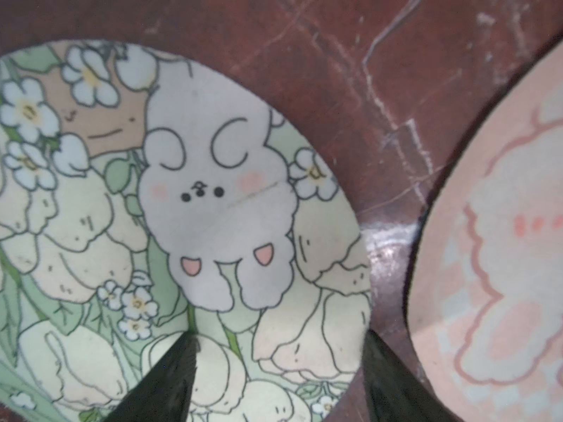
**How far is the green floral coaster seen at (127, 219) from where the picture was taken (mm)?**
80 mm from the camera.

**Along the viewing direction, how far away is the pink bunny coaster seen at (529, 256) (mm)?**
Roughly 81 mm from the viewpoint.

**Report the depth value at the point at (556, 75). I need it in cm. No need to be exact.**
6 cm.

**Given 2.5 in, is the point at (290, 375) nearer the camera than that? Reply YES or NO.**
NO

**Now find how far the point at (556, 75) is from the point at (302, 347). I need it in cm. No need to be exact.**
11 cm

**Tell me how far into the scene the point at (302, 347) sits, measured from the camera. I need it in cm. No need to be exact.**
It's roughly 10 cm from the lens.

